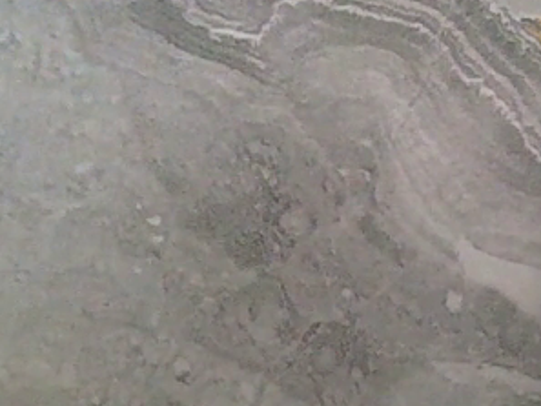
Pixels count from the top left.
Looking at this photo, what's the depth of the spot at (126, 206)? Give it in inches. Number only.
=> 3.8
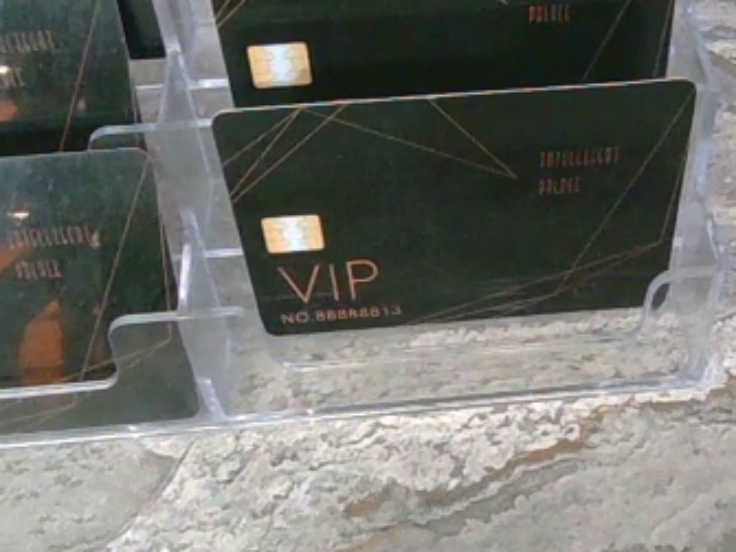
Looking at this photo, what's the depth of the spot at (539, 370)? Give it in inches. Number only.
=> 7.0
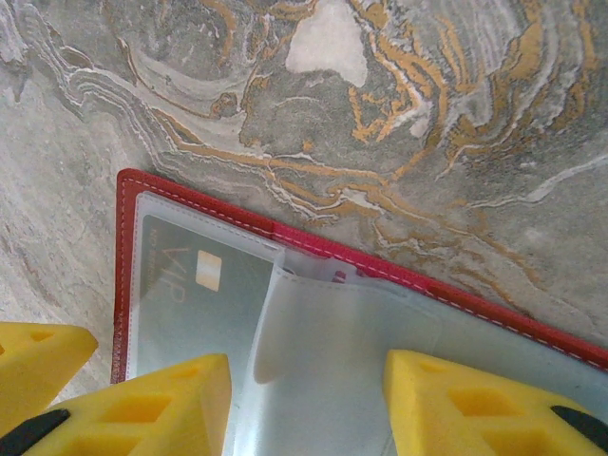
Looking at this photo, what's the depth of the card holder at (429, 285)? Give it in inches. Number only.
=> 3.5
